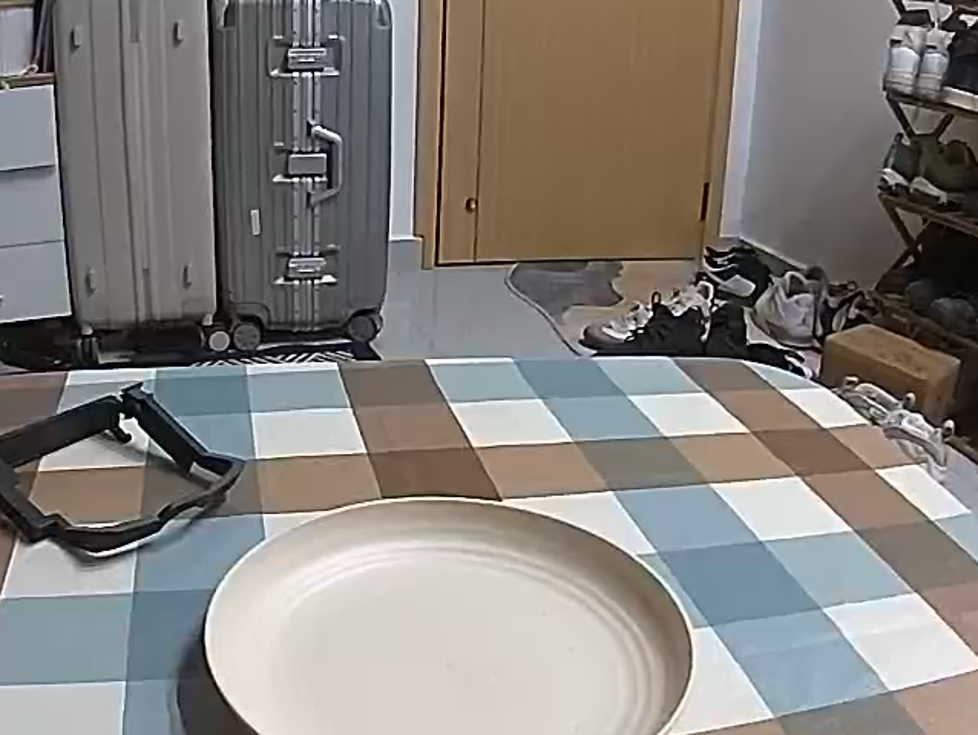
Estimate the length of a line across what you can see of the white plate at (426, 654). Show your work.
Physical size: about 19.4 cm
Opposite edges: (207, 657), (692, 657)
Apparent size = 692 - 207 = 485 px
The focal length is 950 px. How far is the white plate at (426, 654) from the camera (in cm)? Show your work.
Depth = focal length * physical size / apparent size = 950 * 19.4 / 485 = 38.0 cm
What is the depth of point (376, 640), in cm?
39.6
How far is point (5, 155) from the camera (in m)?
1.621
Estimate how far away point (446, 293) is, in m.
2.286
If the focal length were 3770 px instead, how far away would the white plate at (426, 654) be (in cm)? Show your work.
Depth = focal length * physical size / apparent size = 3770 * 19.4 / 485 = 150.8 cm
